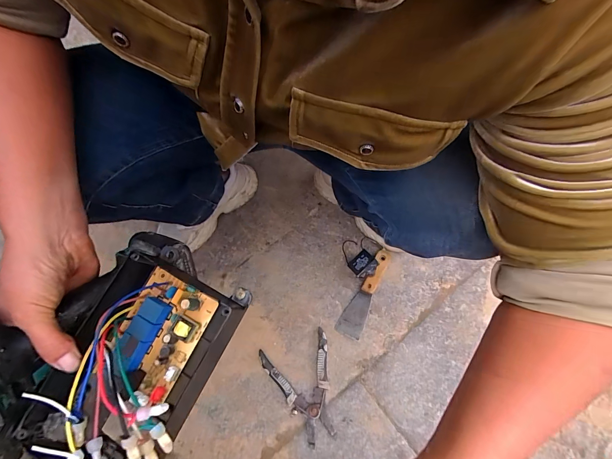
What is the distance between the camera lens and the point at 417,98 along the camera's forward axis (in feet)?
0.60

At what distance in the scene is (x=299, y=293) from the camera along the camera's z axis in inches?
23.76

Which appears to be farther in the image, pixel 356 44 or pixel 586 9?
pixel 356 44

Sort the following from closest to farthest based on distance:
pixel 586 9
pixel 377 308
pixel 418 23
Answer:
pixel 586 9, pixel 418 23, pixel 377 308

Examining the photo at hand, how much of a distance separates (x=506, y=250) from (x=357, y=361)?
1.227ft

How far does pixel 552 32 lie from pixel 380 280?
49.9cm

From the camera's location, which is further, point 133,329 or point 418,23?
point 133,329

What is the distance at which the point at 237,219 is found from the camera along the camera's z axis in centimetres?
68.7

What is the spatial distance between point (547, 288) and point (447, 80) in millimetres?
171

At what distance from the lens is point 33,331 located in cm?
22.5

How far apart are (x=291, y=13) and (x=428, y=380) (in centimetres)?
55.7

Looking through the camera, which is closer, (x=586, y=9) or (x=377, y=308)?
(x=586, y=9)

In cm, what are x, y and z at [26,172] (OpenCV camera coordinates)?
(-21.7, -4.4, 24.0)

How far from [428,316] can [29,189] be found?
58.4cm

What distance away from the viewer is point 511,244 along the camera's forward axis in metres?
0.24

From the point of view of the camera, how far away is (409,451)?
0.48 meters

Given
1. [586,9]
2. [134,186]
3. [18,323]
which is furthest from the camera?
[134,186]

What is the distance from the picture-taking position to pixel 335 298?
0.59 meters

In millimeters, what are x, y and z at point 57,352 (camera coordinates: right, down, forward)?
(-185, 92, 230)

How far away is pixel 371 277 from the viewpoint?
23.29 inches

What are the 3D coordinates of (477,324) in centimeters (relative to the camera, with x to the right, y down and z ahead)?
(31.2, 17.3, 56.4)

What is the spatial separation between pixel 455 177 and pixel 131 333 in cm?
30.1

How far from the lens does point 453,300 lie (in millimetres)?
582
